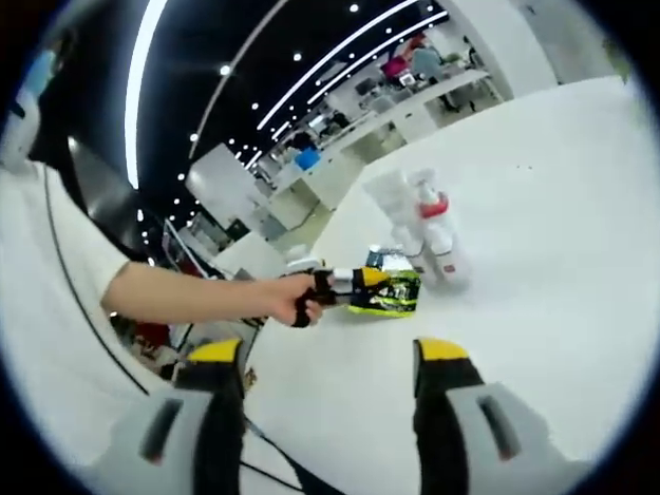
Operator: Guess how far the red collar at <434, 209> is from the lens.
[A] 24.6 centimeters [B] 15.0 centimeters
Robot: A
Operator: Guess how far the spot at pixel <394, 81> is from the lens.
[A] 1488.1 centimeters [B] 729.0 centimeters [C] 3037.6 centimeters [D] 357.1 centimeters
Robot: D
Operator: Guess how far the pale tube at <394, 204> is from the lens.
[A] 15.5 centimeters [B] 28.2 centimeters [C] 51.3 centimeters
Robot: B
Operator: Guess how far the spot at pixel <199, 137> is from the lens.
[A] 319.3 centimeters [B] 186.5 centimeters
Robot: A
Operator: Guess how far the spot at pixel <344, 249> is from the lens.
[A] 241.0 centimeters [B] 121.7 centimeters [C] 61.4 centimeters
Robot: C
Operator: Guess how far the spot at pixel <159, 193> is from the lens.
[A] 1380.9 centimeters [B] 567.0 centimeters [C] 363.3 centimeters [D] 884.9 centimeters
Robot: C
